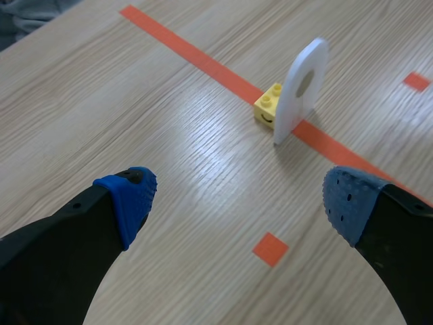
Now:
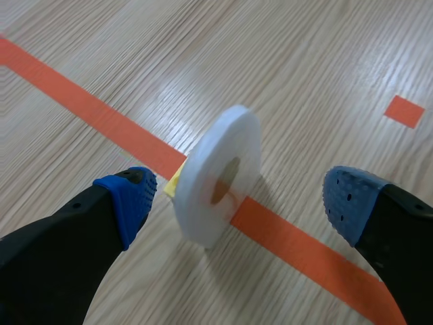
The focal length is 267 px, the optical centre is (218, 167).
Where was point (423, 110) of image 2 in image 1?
[430, 82]
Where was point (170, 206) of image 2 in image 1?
[252, 120]
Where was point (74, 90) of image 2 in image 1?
[188, 46]
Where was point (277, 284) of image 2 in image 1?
[319, 169]
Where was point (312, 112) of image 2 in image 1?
[352, 75]
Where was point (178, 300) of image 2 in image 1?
[254, 171]
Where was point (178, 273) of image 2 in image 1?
[255, 156]
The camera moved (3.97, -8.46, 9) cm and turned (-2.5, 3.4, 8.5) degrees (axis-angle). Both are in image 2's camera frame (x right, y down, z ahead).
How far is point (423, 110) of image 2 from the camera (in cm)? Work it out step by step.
In image 1: (430, 82)
Lens distortion: small
Corrected for the turn = (430, 82) rotated by (2.5, -3.4, -8.5) degrees = (394, 44)
Parallax in y = 44 − 110 = -66 px
Pixels from centre = 44 − 167 = -123 px
Depth = (focal length × move down − pixels from centre × move ahead) / parallax = (267 × (-8.46) − (-123) × 9) / (-66) = (-2258.82 − (-1107)) / (-66) = -1151.82 / (-66) = 17.5 cm
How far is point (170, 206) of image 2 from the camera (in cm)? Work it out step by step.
In image 1: (252, 120)
Lens distortion: small
Corrected for the turn = (252, 120) rotated by (2.5, -3.4, -8.5) degrees = (228, 105)
Parallax in y = 105 − 206 = -101 px
Pixels from centre = 105 − 167 = -62 px
Depth = (focal length × move down − pixels from centre × move ahead) / parallax = (267 × (-8.46) − (-62) × 9) / (-101) = (-2258.82 − (-558)) / (-101) = -1700.82 / (-101) = 16.8 cm
